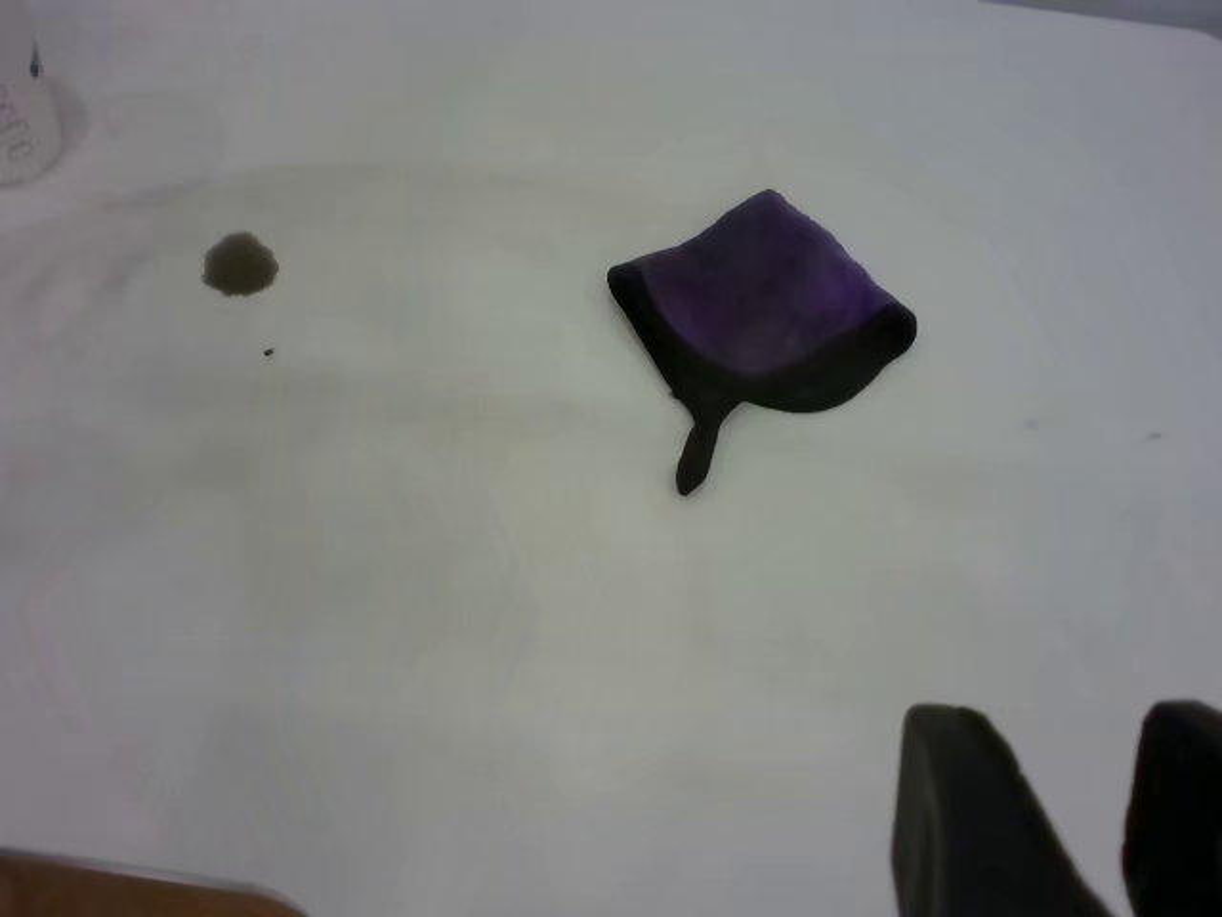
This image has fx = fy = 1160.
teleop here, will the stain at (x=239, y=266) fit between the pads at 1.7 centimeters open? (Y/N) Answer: N.
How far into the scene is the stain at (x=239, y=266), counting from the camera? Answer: Approximately 0.594 meters.
